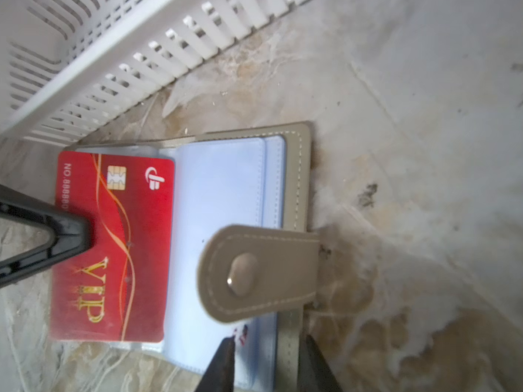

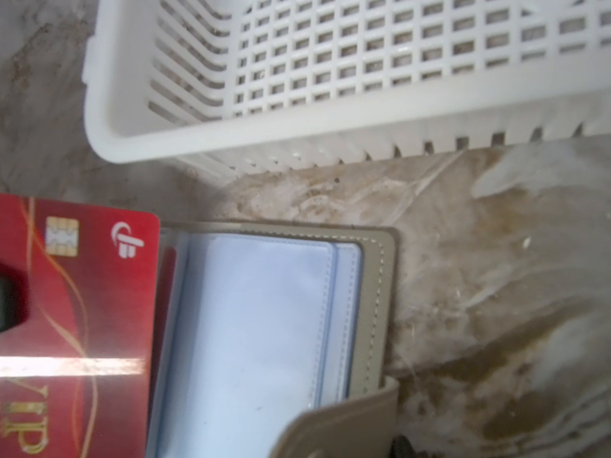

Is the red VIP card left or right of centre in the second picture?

left

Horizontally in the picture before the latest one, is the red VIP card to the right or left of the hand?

left

